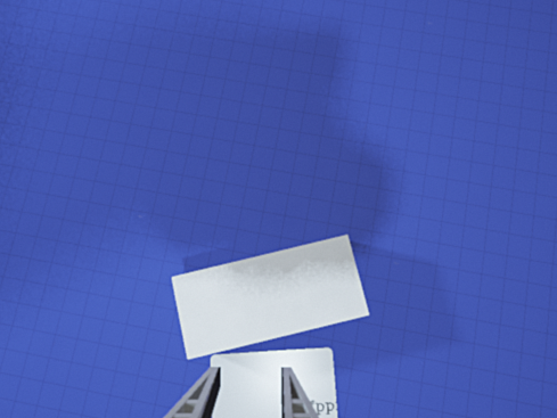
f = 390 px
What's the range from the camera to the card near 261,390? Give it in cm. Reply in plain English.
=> Relative to the camera, the card near 261,390 sits at a depth of 27.3 cm.
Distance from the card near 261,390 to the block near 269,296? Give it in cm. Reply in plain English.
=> The real-world distance between the block near 269,296 and the card near 261,390 is approximately 7.6 cm.
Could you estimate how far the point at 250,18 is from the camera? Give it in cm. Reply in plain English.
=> Along the camera's viewing axis, the point at 250,18 is 31.3 cm out.
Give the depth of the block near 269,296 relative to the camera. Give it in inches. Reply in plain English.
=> The block near 269,296 lies at roughly 9.7 in from the camera.
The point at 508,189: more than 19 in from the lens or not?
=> no
